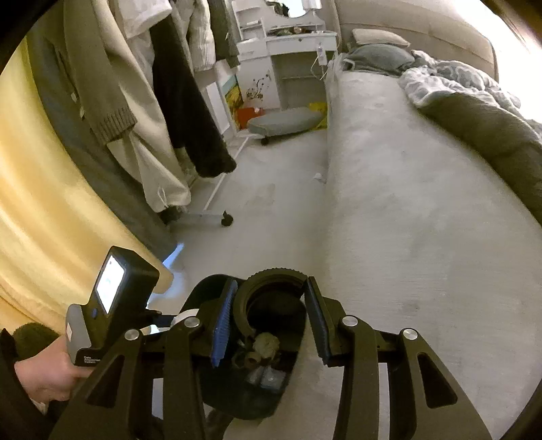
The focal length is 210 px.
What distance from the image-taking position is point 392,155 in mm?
252

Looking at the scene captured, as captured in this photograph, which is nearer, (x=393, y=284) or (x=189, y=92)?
(x=393, y=284)

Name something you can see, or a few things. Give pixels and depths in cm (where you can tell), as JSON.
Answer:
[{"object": "white dresser", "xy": [288, 50], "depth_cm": 103.4}, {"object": "bed", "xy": [406, 202], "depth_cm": 19.2}, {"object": "rumpled duvet", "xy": [457, 81]}, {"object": "yellow curtain", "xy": [30, 210]}, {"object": "black ribbed ring", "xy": [271, 272]}, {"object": "small white scrap", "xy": [318, 176], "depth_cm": 91.2}]

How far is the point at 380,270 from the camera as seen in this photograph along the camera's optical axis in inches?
6.18

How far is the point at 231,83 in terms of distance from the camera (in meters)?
1.228

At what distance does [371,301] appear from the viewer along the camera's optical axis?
0.144 meters

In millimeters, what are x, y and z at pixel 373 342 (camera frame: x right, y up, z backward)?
(37, -41, -60)

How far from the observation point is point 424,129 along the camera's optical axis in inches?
11.18

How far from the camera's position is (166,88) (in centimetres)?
37.7

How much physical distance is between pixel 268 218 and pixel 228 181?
1.173 ft

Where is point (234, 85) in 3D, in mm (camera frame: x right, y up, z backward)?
(-269, 1056, -1260)

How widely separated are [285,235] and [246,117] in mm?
1056

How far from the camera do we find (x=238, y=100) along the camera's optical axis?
133.5cm

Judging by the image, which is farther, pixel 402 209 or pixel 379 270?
pixel 402 209

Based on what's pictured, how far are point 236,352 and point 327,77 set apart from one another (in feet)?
4.928

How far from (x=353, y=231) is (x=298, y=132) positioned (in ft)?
3.943

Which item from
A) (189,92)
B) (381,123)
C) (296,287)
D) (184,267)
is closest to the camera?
(296,287)

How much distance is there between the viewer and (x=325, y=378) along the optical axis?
121mm
